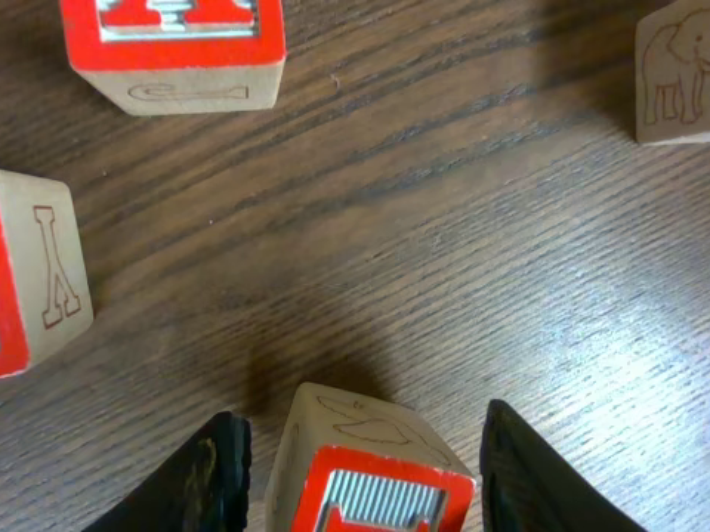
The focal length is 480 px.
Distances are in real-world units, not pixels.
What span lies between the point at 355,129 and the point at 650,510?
13.0 cm

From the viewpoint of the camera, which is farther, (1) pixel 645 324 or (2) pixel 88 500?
(1) pixel 645 324

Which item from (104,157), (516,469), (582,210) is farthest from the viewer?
(582,210)

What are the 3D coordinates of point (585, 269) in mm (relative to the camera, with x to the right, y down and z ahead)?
(58, 1, 121)

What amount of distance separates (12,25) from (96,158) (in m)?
0.028

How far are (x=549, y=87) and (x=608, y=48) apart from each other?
0.062 feet

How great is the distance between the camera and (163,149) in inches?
3.84

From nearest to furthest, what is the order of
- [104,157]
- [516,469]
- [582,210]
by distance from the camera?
[516,469] → [104,157] → [582,210]

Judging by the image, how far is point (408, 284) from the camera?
11.1 cm

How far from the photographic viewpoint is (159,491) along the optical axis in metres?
0.061

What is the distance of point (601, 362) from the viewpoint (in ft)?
0.408

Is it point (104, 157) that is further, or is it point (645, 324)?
point (645, 324)

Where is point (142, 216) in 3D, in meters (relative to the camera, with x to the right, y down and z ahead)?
(-0.044, -0.010, 0.098)

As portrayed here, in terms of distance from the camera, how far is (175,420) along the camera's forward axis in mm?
103

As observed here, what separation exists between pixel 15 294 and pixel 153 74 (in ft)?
0.123

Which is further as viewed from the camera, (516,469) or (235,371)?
(235,371)

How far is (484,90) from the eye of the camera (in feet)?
0.363

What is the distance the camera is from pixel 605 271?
12.2 cm

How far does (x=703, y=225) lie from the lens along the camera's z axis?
4.99 inches

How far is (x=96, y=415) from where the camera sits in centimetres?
10.0

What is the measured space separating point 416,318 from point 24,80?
9.4 centimetres

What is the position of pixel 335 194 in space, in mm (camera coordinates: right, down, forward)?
(-4, -16, 106)

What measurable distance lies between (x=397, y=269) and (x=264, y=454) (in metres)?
0.050
